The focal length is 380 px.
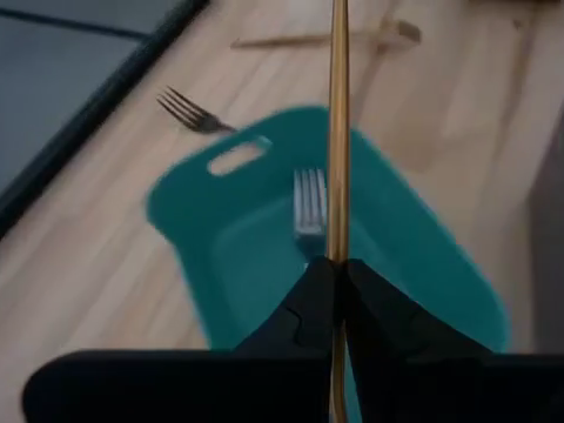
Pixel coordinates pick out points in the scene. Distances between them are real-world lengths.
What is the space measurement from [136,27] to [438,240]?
246.4 centimetres

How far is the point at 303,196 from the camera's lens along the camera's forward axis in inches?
11.92

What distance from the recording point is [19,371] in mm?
295

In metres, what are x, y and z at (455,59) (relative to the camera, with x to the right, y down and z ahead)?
(0.172, -0.151, 0.366)

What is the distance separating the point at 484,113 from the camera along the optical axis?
0.324 m

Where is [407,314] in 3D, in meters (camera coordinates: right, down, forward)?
(0.024, 0.019, 0.070)

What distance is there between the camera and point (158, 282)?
1.016 feet

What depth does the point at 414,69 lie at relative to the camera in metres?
0.371

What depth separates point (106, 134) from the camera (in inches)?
16.56

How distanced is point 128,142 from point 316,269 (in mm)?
362

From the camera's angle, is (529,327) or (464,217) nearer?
(529,327)

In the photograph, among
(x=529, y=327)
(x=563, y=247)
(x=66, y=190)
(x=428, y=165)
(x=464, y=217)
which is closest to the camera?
(x=563, y=247)

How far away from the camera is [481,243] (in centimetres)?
26.5

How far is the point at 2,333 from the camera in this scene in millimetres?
317

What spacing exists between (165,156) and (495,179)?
30.0 cm

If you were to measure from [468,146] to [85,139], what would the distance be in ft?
1.252

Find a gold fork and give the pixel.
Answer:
[338, 129]

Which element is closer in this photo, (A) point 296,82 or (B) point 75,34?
(A) point 296,82
